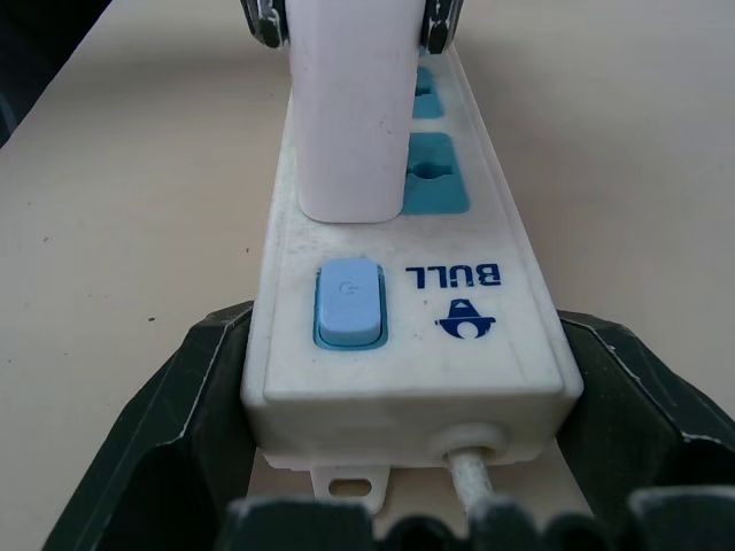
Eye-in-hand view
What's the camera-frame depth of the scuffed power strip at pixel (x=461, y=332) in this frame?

7.6 centimetres.

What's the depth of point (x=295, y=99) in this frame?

8.3 centimetres.

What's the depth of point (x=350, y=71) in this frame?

7.5 centimetres.

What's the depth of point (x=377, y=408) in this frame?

7.1 centimetres.

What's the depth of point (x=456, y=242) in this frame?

9.1 centimetres.

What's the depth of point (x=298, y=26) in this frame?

7.2 centimetres.

